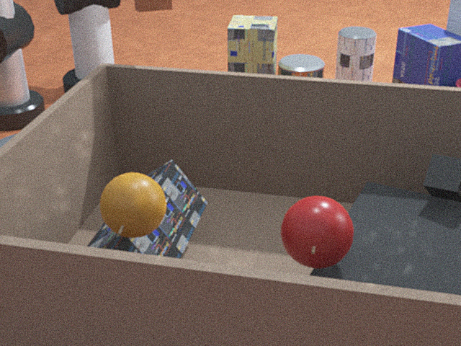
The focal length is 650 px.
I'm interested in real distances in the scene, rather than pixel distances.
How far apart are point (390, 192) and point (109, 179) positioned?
377 millimetres

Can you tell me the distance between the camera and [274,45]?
3.199ft

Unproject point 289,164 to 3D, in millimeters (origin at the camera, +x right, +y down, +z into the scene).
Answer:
(77, -11, 847)

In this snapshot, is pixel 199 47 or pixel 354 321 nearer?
pixel 354 321

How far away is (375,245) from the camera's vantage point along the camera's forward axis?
0.660 metres

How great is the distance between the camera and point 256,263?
741mm

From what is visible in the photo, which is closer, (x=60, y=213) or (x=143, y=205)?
(x=143, y=205)

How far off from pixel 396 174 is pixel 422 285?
24.1cm

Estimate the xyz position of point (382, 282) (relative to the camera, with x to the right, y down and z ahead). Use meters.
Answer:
(0.143, 0.103, 0.608)

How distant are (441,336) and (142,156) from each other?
542 mm

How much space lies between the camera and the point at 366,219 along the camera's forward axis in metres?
0.702

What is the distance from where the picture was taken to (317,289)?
1.457ft

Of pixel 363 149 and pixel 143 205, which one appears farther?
pixel 363 149

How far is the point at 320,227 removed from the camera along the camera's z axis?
0.588 m

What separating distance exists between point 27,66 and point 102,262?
971mm

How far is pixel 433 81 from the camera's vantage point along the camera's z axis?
3.104ft

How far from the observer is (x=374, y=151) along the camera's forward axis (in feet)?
2.658
